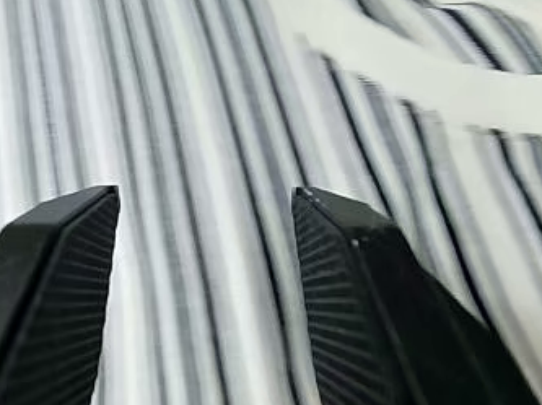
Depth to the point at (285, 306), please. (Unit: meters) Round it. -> 0.14 m
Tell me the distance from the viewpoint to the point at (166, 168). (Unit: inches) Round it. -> 6 in
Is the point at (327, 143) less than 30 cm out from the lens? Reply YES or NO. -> YES
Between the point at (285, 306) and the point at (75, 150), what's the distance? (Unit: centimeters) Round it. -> 9 cm
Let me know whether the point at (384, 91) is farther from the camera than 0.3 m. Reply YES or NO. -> NO
